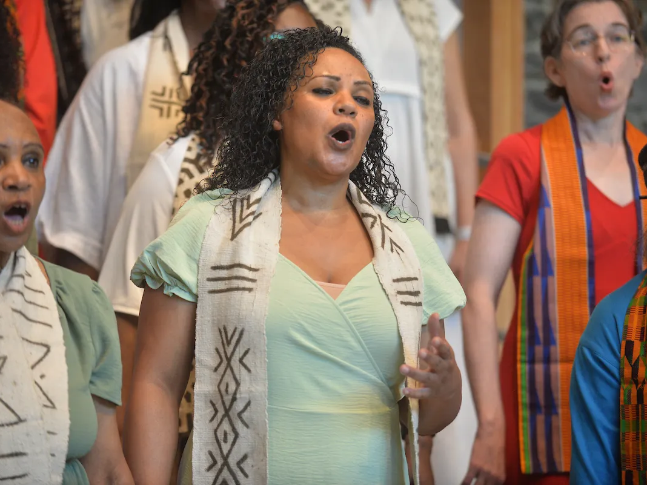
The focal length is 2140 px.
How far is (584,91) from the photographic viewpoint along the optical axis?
5.78m

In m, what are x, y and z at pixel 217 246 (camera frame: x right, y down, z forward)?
(-0.20, 0.01, 4.05)

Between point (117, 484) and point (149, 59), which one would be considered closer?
point (117, 484)

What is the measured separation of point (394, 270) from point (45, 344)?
0.73m

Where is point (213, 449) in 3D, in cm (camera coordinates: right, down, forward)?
(-20, 38, 391)

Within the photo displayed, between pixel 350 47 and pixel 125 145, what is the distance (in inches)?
59.8

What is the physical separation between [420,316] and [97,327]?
74 centimetres

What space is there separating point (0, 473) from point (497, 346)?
1884 millimetres

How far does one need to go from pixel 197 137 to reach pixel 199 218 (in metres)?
1.39

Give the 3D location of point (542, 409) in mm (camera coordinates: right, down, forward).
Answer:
(565, 430, 5519)

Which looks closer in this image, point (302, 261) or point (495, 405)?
point (302, 261)

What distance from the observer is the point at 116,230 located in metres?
5.37

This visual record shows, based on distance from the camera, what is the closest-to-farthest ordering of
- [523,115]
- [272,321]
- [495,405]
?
1. [272,321]
2. [495,405]
3. [523,115]

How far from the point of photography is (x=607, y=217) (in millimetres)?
5532

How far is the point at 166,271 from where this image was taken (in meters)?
3.97

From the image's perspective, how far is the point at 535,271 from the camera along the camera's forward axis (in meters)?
5.59

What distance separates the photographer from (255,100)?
14.2 ft

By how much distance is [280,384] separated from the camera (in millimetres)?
3904

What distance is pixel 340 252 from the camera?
416 centimetres

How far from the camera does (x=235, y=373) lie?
3.90 meters

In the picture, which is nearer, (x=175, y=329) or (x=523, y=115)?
(x=175, y=329)

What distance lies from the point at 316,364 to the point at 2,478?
0.64 m

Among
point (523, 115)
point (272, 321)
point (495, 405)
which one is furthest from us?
point (523, 115)
